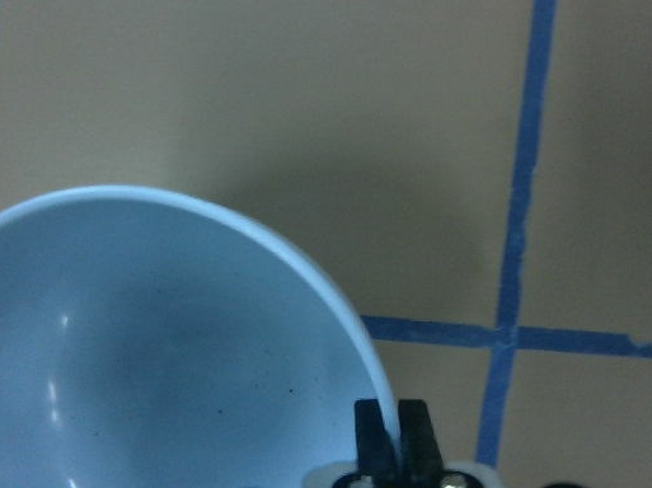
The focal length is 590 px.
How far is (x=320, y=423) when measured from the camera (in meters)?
0.20

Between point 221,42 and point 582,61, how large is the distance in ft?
0.51

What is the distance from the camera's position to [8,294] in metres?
0.17

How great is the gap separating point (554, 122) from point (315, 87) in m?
0.10

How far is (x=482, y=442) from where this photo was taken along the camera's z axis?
25.7 centimetres

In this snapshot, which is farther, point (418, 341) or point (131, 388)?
point (418, 341)

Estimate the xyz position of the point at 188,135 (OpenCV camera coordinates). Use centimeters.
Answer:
(-5.9, -4.7, 25.4)

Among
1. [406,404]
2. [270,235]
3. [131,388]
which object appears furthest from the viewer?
[131,388]

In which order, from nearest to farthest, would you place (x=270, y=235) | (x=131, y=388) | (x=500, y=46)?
(x=270, y=235) < (x=131, y=388) < (x=500, y=46)

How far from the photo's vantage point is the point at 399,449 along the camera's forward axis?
14.0 cm

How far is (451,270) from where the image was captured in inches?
9.96

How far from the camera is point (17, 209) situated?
0.15 m

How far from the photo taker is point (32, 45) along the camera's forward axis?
0.25 meters

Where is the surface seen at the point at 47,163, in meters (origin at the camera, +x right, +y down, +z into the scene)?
(-0.120, -0.035, 0.257)

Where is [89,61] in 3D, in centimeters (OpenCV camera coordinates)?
(-10.1, -7.8, 25.3)

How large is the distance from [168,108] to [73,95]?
0.04 m

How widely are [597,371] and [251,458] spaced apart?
152 millimetres

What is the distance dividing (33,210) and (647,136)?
0.23 meters

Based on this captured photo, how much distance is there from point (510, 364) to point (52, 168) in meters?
0.21

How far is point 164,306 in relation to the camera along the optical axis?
0.20 meters

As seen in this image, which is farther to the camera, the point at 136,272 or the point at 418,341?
the point at 418,341

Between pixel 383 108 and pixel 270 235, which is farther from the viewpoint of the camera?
pixel 383 108

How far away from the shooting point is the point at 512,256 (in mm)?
252
